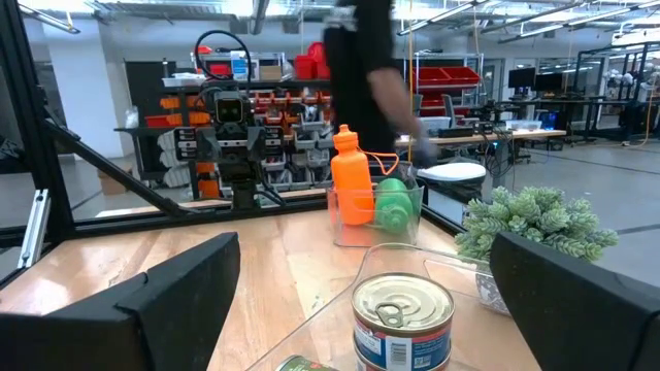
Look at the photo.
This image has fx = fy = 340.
jaw alignment to the upright can at pixel (402, 317): 0.044 m right; 0.127 m down.
the upright can at pixel (402, 317) forward separation from the gripper tips along the tool axis: 0.108 m.
